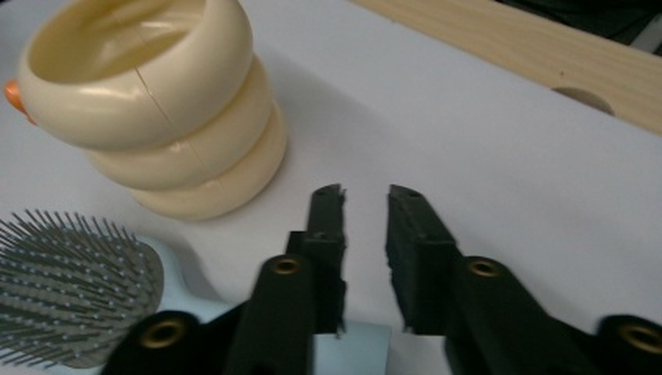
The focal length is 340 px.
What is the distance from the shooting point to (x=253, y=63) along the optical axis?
0.173 meters

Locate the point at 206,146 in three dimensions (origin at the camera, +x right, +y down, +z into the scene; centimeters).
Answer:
(-5.7, -1.9, 15.5)

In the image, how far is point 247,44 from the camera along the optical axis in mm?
150

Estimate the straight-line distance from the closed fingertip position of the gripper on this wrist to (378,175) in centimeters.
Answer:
9.6

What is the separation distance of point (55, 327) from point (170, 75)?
0.133 m

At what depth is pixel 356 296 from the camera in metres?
0.171

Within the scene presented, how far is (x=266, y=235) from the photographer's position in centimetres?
19.5

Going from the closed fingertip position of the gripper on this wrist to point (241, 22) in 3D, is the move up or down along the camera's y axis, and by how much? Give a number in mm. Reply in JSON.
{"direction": "up", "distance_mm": 79}

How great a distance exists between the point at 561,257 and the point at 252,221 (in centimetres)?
16.5

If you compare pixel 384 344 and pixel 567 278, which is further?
pixel 567 278

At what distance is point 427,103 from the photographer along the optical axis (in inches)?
9.02

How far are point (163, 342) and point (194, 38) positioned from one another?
0.115 meters

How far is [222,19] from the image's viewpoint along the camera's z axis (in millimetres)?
141

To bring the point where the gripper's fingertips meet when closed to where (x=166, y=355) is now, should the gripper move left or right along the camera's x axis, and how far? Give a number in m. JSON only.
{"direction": "left", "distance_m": 0.036}

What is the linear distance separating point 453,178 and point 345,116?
0.083 m

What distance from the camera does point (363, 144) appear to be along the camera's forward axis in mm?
219

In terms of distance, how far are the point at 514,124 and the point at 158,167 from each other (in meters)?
0.203

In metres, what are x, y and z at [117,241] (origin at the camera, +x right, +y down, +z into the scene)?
(-0.112, 0.028, 0.177)

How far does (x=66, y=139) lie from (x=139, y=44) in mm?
78

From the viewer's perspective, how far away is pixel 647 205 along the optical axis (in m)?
0.173

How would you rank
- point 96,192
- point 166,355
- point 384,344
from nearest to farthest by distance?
point 166,355 → point 384,344 → point 96,192

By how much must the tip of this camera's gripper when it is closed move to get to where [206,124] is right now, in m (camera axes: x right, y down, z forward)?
(-0.063, -0.034, 0.037)

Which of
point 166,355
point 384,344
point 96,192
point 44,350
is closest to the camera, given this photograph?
point 166,355

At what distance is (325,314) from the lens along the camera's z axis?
0.080 metres

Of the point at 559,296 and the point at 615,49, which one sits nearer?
the point at 559,296

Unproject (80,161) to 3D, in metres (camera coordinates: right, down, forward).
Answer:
(-0.184, -0.019, 0.247)

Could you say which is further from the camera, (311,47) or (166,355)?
(311,47)
